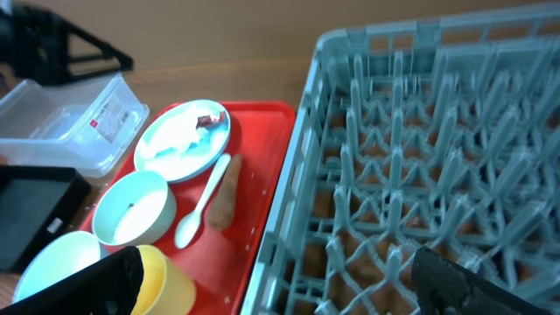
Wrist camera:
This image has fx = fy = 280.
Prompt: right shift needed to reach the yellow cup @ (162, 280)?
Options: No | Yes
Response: No

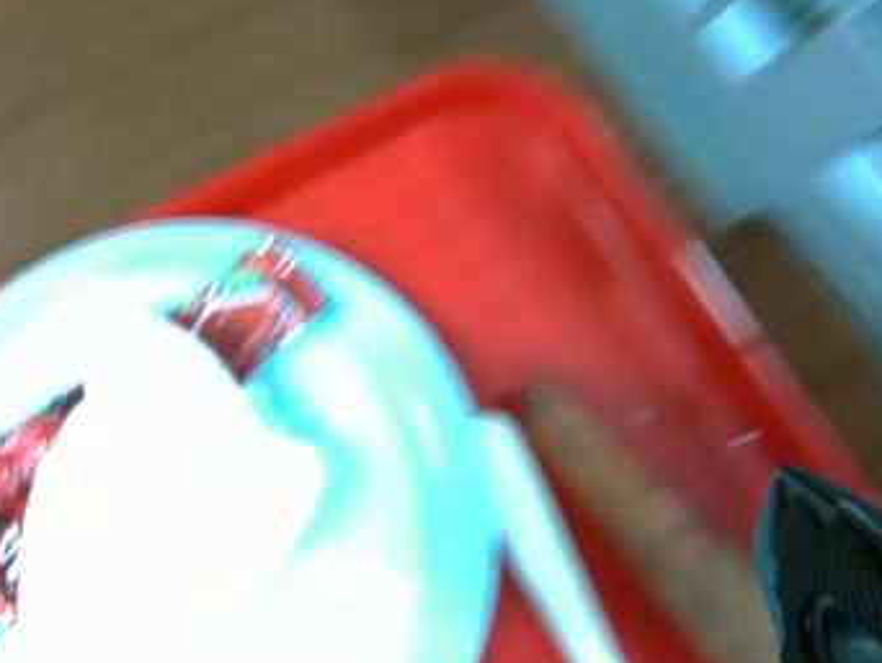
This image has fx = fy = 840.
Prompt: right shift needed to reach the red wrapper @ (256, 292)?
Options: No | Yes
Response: No

